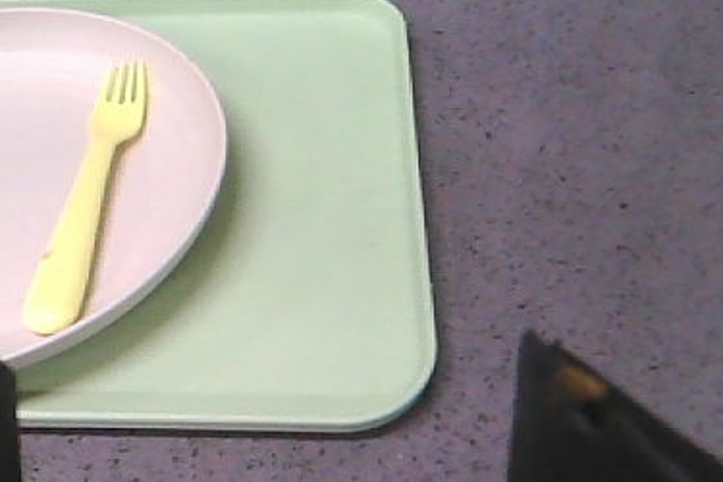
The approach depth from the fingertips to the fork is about 235 millimeters.
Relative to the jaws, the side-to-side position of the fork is 75 millimeters left.
